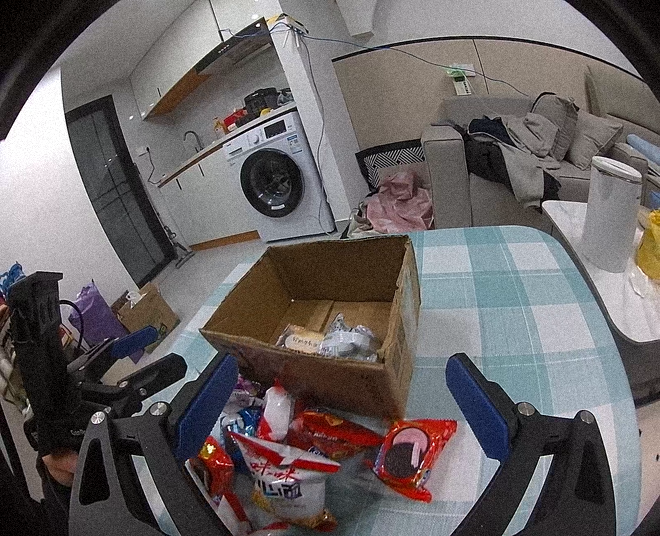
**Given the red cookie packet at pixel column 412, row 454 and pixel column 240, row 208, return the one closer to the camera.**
the red cookie packet at pixel column 412, row 454

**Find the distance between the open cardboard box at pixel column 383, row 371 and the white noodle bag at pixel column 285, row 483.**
113 mm

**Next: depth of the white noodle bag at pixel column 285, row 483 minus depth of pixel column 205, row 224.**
-2104 mm

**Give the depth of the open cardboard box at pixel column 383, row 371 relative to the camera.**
160 mm

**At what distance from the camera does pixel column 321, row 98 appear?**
1310 mm

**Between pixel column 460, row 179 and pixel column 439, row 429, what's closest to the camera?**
pixel column 439, row 429

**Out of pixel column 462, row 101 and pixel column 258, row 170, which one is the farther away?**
pixel column 258, row 170

